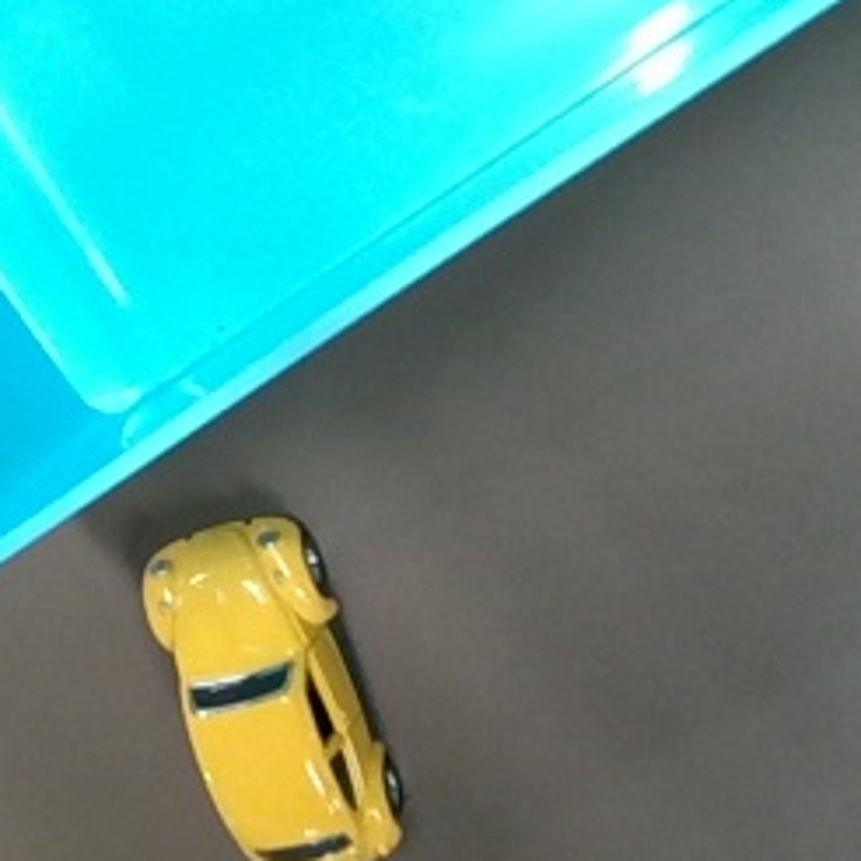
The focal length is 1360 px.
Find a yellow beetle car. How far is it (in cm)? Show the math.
Pixel: (274, 701)
Edges: (185, 734), (350, 676)
Span in the image = sqrt((350 - 185)^2 + (734 - 676)^2) = 175 px
Actual span: about 4.7 cm
Depth = focal length * actual span / span in the image = 1360 * 4.7 / 175 = 36.5 cm
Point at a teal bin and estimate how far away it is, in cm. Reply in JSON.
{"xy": [334, 43], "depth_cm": 33.1}
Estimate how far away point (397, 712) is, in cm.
38.7
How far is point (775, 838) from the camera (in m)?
0.385
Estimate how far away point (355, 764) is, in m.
0.372
